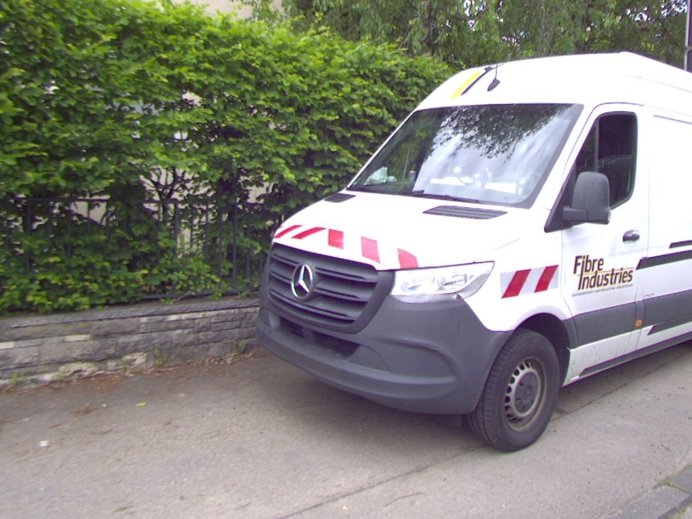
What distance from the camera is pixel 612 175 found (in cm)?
413

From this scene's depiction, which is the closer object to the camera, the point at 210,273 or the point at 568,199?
the point at 568,199

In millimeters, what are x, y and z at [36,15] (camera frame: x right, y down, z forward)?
(-1901, -1452, 3830)

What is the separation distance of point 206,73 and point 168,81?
0.91ft

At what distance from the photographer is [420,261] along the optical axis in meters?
3.24

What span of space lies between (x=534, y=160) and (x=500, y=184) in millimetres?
521

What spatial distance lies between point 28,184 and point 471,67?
352 centimetres

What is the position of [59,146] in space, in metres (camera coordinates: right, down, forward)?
(-2.03, -0.78, 4.47)

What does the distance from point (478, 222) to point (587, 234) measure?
0.90 metres

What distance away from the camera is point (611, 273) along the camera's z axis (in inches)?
160

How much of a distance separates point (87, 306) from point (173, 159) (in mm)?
1192

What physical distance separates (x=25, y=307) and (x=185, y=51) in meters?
2.09

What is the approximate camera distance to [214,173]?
4.84 m

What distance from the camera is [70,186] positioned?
171 inches

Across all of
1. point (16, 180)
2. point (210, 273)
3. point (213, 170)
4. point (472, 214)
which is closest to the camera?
point (472, 214)

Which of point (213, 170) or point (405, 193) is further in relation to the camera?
point (213, 170)

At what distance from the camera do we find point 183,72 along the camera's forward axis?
4484 mm

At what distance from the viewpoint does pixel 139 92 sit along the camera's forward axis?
4336 mm

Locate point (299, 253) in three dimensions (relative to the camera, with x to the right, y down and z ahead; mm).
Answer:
(-283, -41, 3894)

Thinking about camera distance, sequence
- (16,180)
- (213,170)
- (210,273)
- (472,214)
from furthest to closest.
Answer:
(210,273), (213,170), (16,180), (472,214)

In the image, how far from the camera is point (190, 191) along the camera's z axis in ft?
16.8

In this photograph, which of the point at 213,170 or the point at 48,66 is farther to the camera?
the point at 213,170

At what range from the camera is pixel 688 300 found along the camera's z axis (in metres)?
4.88
